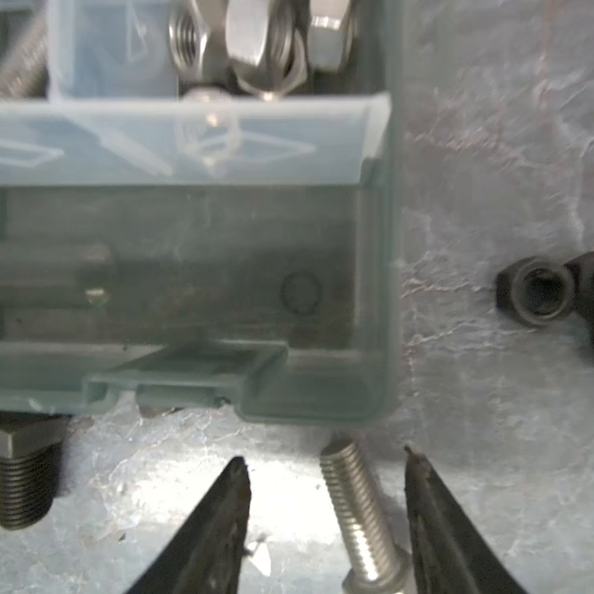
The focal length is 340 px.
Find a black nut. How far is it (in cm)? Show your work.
Pixel: (533, 285)
Endpoints: (535, 257), (535, 326)
Size in pixels = 326 - 257 = 69 px
True size ≈ 2.2 cm
Distance from the camera = focal length · true size / size in pixels = 340 · 2.2 / 69 = 10.8 cm
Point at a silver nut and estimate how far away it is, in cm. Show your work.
Pixel: (338, 35)
Endpoints: (308, 34), (353, 37)
Size in pixels = √((353 - 308)² + (37 - 34)²) = 45 px
True size ≈ 1.4 cm
Distance from the camera = focal length · true size / size in pixels = 340 · 1.4 / 45 = 10.6 cm
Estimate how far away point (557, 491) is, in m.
0.121
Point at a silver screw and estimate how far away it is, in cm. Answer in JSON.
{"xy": [381, 566], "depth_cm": 12.2}
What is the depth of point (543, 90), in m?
0.122
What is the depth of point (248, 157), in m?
0.097
